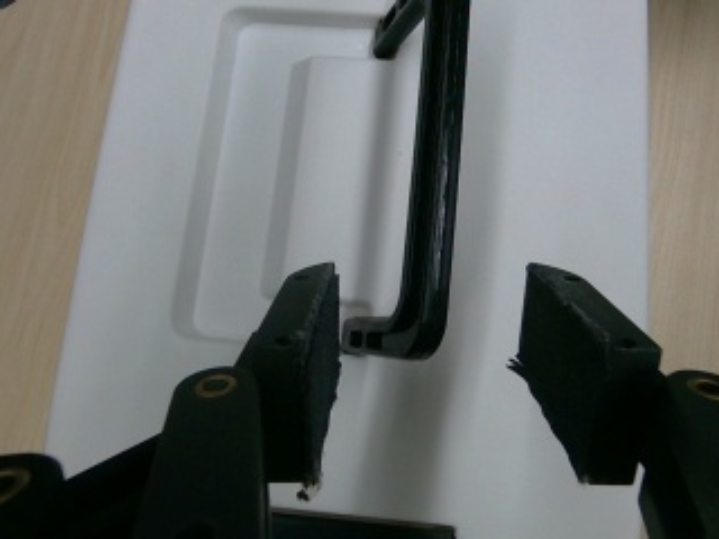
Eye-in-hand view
**Question:** hey which is further back, the spot at (259, 48) or the black handle at pixel (434, 189)
**Answer:** the spot at (259, 48)

**Question:** Range to the spot at (470, 457)? [cm]
**Answer:** The spot at (470, 457) sits about 13.7 cm away.

**Question:** What's the distance from my viewpoint to the spot at (486, 322)? [cm]
**Answer:** Around 14.3 cm.

**Question:** The spot at (259, 48) and the black handle at pixel (434, 189): distance? [cm]
**Answer:** ~10.0 cm

**Question:** How far does the spot at (670, 72) sit from the spot at (41, 194)? [cm]
**Answer:** It's about 40.8 cm.

**Question:** Compared to the spot at (486, 99), how much farther from the lens is the spot at (670, 72)? [cm]
**Answer:** Roughly 14.4 cm.

